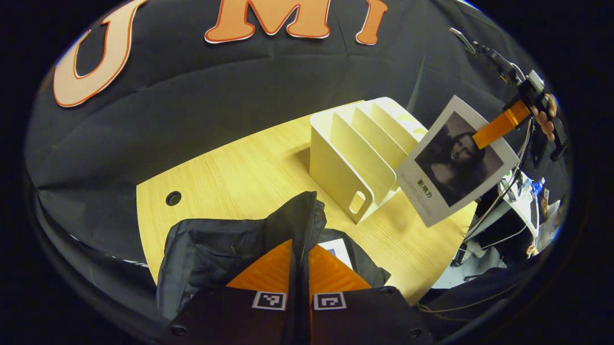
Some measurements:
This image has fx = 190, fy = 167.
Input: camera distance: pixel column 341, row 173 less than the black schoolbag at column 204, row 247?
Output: No.
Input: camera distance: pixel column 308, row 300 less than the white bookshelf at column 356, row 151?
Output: Yes.
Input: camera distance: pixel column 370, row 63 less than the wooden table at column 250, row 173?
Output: No.
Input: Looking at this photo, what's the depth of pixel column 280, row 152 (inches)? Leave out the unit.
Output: 24.3
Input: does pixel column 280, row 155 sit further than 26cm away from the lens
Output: Yes.
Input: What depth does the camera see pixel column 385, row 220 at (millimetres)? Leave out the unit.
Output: 457
